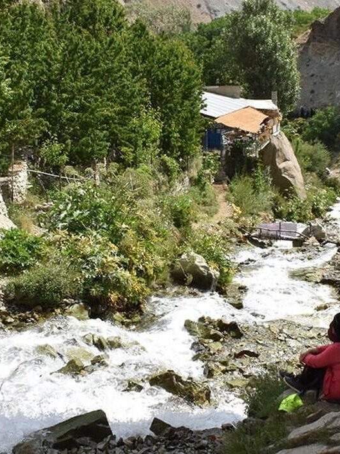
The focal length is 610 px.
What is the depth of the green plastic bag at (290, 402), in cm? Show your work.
Edge pixels: (278, 410), (300, 396)
Actual size ~ 30.2 cm
Apparent size = sqrt((300 - 278)**2 + (410 - 396)**2) = 26 px
Distance = focal length * actual size / apparent size = 610 * 30.2 / 26 = 708.5 cm
